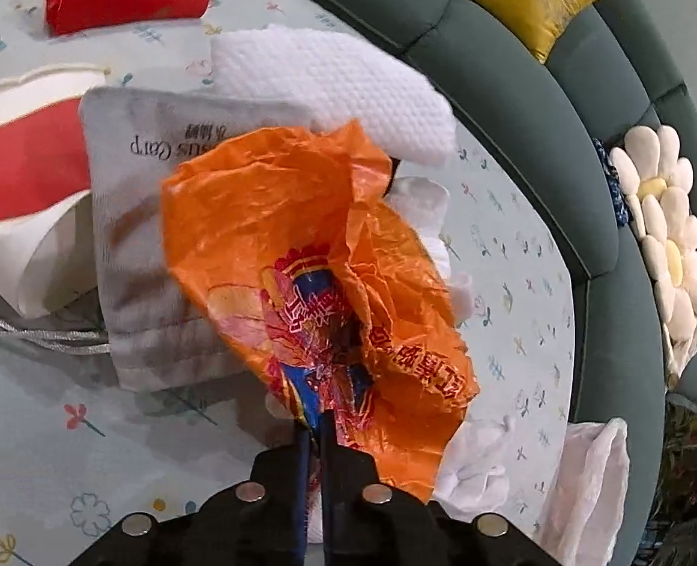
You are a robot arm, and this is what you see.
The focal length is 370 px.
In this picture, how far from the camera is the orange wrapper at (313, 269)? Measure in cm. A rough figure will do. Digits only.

11

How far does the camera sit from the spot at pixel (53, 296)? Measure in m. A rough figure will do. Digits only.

0.09

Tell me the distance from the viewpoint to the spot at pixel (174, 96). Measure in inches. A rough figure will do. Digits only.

4

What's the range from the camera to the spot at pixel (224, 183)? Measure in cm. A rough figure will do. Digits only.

9

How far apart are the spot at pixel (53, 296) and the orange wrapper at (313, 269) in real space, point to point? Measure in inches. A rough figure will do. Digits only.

3

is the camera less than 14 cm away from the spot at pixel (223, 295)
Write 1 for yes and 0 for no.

1

